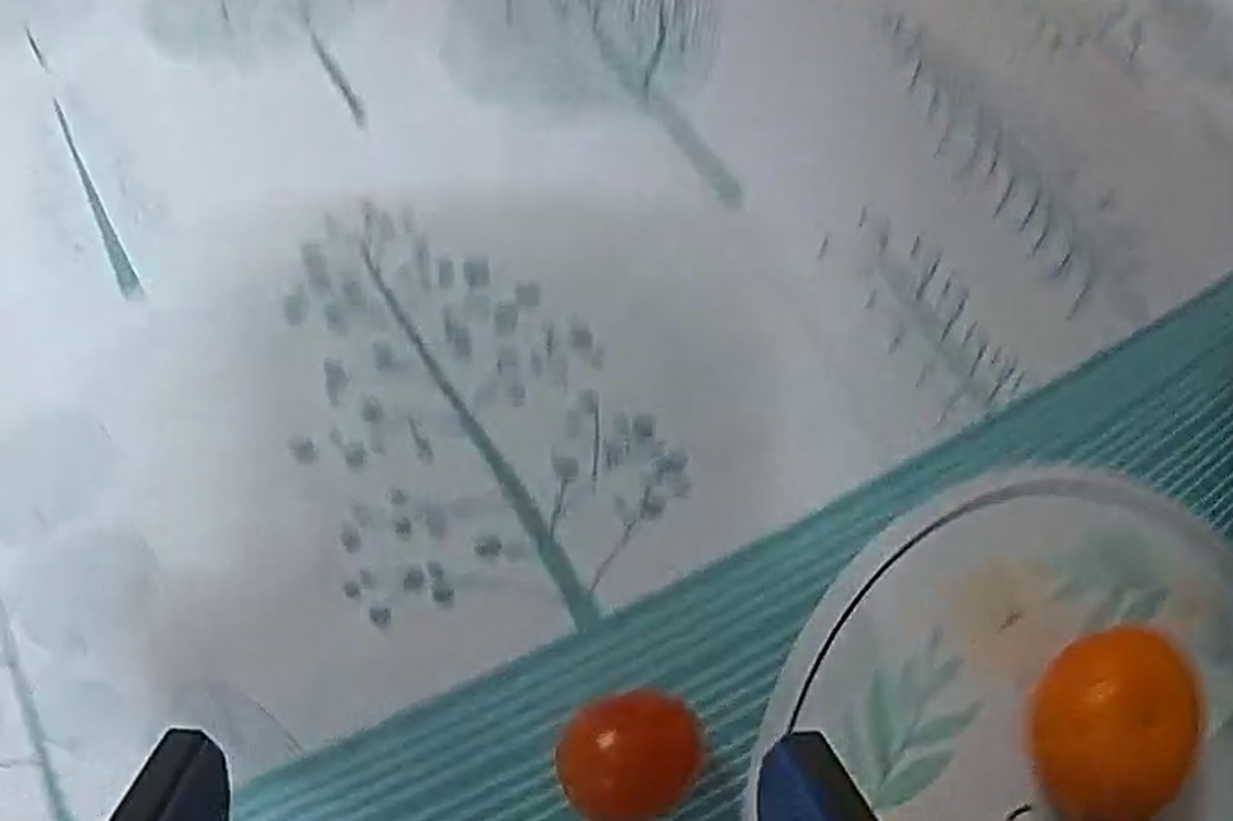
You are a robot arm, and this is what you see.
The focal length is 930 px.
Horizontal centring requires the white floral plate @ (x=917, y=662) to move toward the left.
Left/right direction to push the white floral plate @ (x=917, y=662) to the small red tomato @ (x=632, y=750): left.
